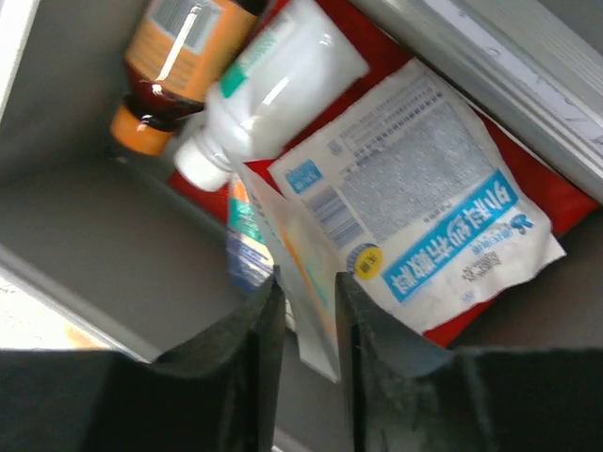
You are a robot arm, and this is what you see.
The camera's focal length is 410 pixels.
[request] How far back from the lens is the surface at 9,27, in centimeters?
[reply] 13 cm
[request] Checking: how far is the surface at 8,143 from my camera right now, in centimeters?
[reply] 16 cm
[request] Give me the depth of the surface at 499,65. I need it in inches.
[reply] 4 in
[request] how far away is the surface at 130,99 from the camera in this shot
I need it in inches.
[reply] 8 in
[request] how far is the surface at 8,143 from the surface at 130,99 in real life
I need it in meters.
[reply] 0.06 m
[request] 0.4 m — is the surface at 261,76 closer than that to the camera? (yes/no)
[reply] yes
